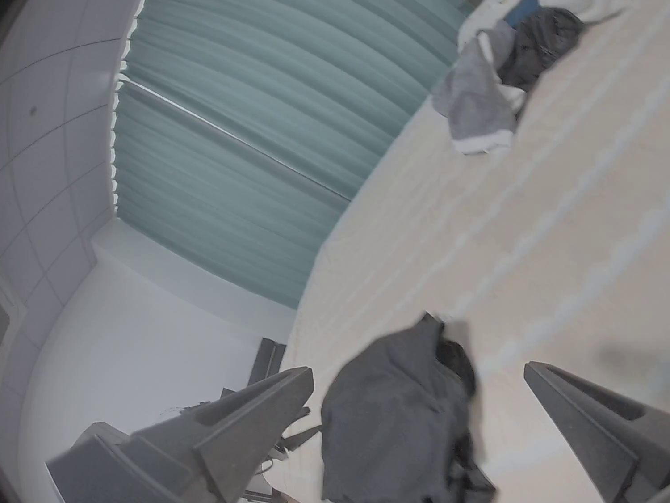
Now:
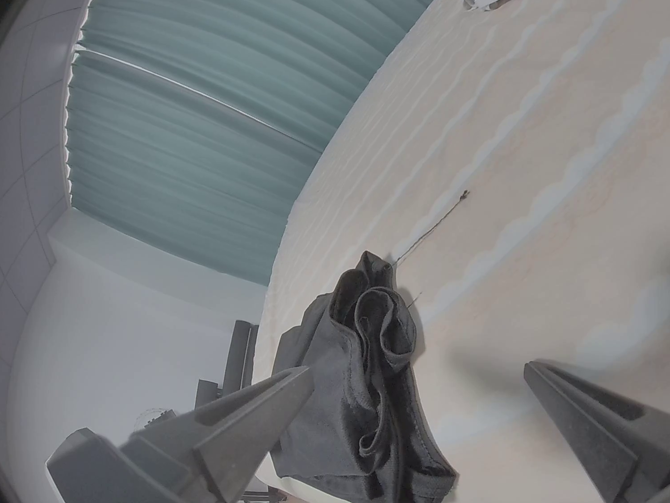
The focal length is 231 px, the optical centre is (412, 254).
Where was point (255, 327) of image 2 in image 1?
[280, 346]
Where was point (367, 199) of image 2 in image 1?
[356, 319]
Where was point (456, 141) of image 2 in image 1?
[395, 326]
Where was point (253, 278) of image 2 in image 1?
[283, 301]
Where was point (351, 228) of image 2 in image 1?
[345, 335]
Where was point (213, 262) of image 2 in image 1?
[246, 283]
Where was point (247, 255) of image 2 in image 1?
[277, 281]
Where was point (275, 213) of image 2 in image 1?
[305, 247]
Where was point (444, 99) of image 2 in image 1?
[404, 266]
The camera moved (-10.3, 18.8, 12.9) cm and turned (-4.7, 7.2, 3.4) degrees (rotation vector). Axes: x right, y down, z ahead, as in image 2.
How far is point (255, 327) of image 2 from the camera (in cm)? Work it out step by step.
In image 1: (280, 346)
Lens distortion: too large to triangulate
Estimated depth ≈ 195.3 cm
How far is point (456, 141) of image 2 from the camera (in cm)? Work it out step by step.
In image 1: (395, 326)
Lens distortion: too large to triangulate
Estimated depth ≈ 20.6 cm
